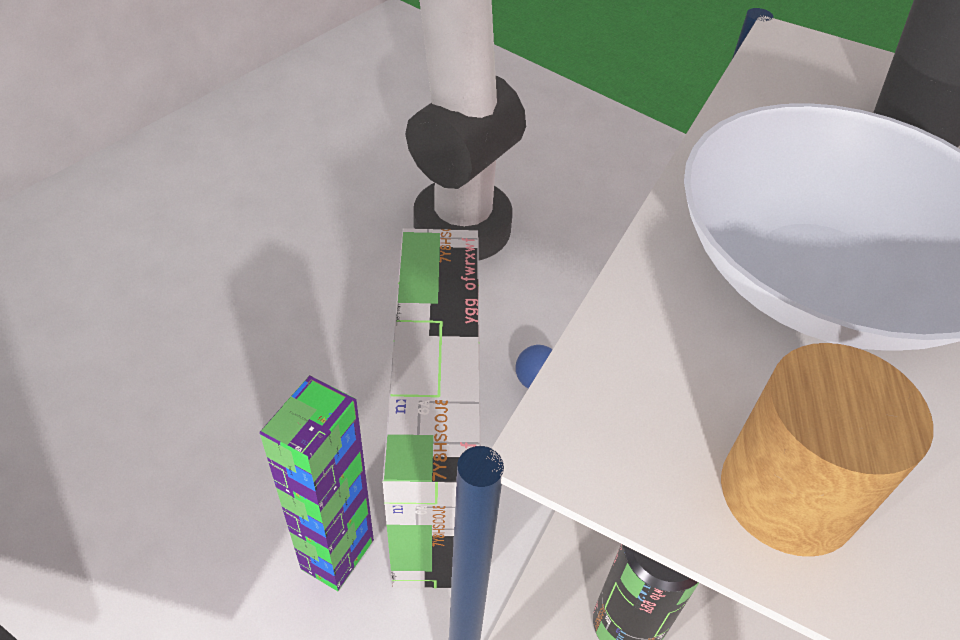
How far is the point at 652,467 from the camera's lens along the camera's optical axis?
32.3cm

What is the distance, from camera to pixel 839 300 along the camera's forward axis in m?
0.384

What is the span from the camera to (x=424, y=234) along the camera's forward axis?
0.628 meters

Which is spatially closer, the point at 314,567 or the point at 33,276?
the point at 314,567

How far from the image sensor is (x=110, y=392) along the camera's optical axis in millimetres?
716

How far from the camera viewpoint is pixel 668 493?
31.6 centimetres

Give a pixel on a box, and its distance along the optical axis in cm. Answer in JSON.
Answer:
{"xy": [431, 401], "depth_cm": 52.4}

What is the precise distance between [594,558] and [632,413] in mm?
326

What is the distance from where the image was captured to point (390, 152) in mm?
960

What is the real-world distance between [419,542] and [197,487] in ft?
0.727

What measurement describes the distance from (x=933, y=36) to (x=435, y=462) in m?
0.370

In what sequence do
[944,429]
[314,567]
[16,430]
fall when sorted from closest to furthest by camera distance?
1. [944,429]
2. [314,567]
3. [16,430]

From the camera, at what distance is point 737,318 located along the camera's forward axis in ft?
1.243

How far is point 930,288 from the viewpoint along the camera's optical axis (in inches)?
15.17

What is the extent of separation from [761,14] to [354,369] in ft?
1.482

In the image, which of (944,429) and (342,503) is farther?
(342,503)

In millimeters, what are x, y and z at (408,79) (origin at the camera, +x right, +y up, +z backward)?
(-96, 322, -1063)

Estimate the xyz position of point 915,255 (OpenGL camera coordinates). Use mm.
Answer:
(220, 33, -401)
